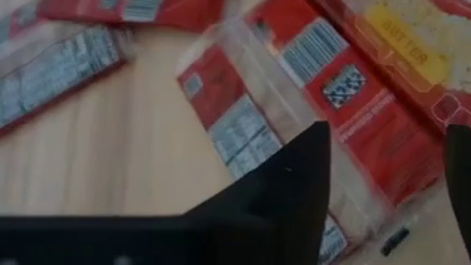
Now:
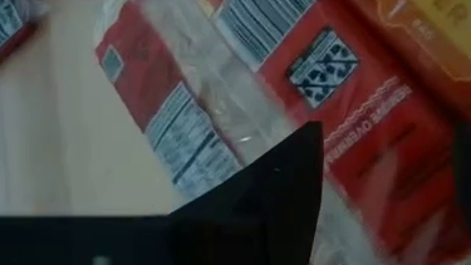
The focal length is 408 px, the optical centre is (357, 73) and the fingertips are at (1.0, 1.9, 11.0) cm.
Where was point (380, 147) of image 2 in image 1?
[376, 129]
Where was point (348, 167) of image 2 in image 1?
[356, 140]
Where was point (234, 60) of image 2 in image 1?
[288, 81]
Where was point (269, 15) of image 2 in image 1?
[314, 56]
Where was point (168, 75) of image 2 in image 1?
[236, 91]
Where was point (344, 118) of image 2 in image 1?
[355, 112]
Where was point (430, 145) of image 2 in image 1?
[402, 126]
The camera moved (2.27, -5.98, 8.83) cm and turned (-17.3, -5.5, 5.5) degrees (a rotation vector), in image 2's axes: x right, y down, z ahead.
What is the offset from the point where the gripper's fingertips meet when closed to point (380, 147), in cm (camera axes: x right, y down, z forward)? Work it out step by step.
Same point in image 1: (376, 129)
Lens distortion: small
Corrected for the turn = (376, 129) rotated by (17.3, 5.5, -5.5) degrees = (415, 1)
Parallax in y = 1 - 147 = -146 px
Pixels from centre = 1 - 73 = -72 px
Depth = (focal length * move down - pixels from centre * move ahead) / parallax = (408 * (-5.98) - (-72) * 8.83) / (-146) = (-2439.84 - (-635.76)) / (-146) = -1804.08 / (-146) = 12.4 cm
Right of the camera = (x - centre x) * depth / focal length = (380 - 357) * 12.4 / 408 = 0.7 cm
Down from the camera = (y - centre y) * depth / focal length = (147 - 73) * 12.4 / 408 = 2.2 cm
Offset = (right, down, depth) - fingertips = (0.7, 2.2, 12.4) - (1.0, 1.9, 11.0) = (-0.3, 0.3, 1.4) cm
Between the fingers? maybe
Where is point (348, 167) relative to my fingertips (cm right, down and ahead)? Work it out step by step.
Same point in image 1: (356, 140)
Lens distortion: small
Corrected for the turn = (356, 140) rotated by (17.3, 5.5, -5.5) degrees = (396, 14)
Parallax in y = 14 - 167 = -153 px
Pixels from centre = 14 - 73 = -59 px
Depth = (focal length * move down - pixels from centre * move ahead) / parallax = (408 * (-5.98) - (-59) * 8.83) / (-153) = (-2439.84 - (-520.97)) / (-153) = -1918.87 / (-153) = 12.5 cm
Right of the camera = (x - centre x) * depth / focal length = (348 - 357) * 12.5 / 408 = -0.3 cm
Down from the camera = (y - centre y) * depth / focal length = (167 - 73) * 12.5 / 408 = 2.9 cm
Offset = (right, down, depth) - fingertips = (-0.3, 2.9, 12.5) - (1.0, 1.9, 11.0) = (-1.3, 1.0, 1.5) cm
Between the fingers? maybe
